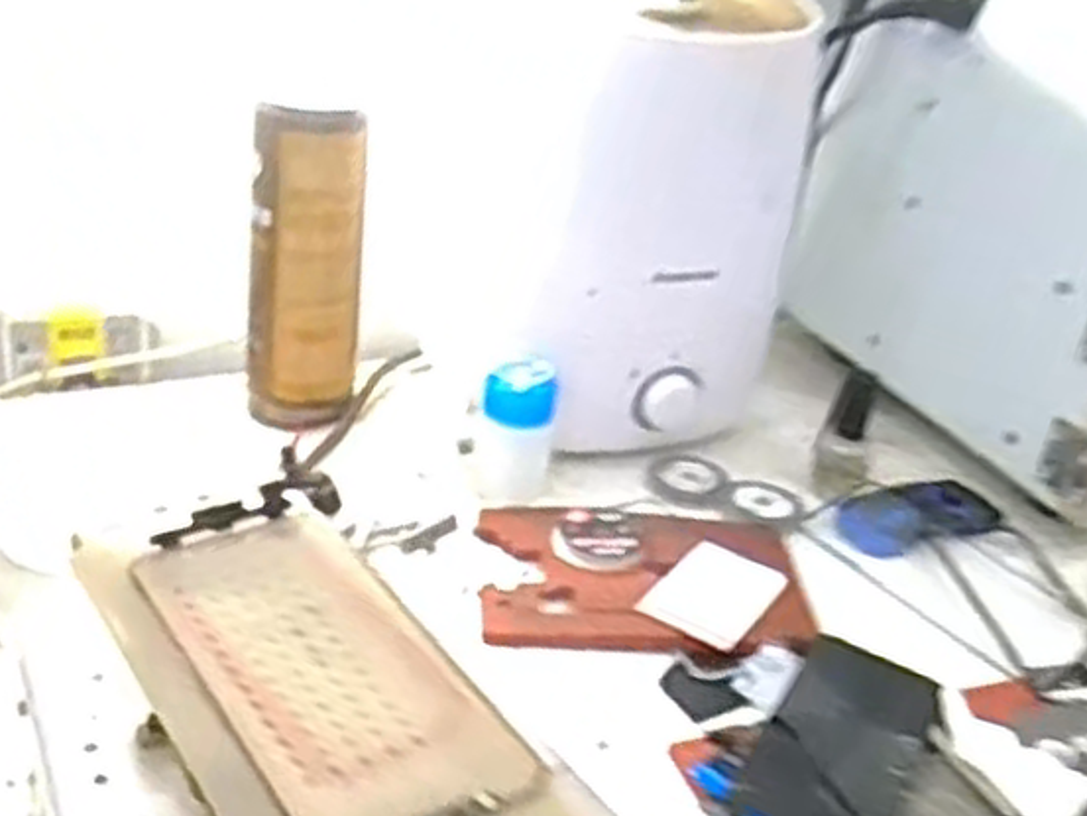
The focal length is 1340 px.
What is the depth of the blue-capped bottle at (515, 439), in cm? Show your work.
Opposite edges: (524, 355), (507, 504)
Physical span ~ 8.4 cm
Span in pixels = sqrt((524 - 507)**2 + (504 - 355)**2) = 150 px
Distance = focal length * physical span / span in pixels = 1340 * 8.4 / 150 = 75.0 cm
